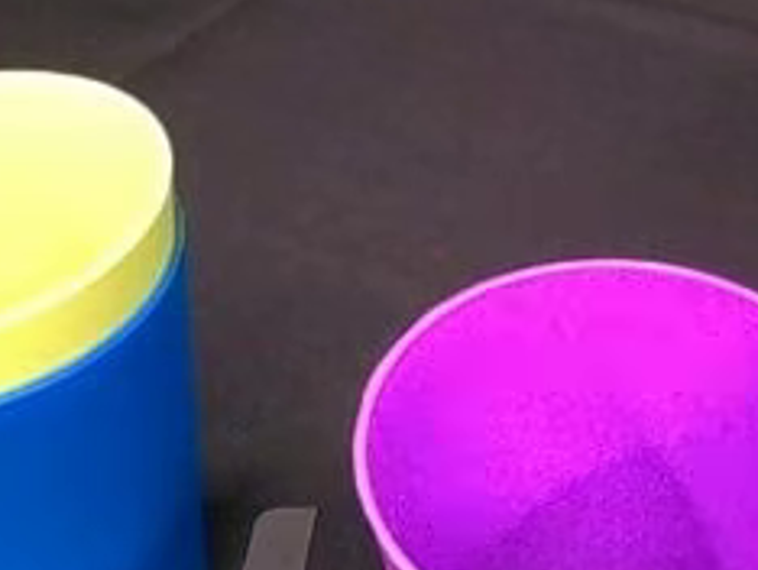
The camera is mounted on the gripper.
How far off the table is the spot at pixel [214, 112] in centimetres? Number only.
0.0
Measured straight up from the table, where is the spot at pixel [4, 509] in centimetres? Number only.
6.2
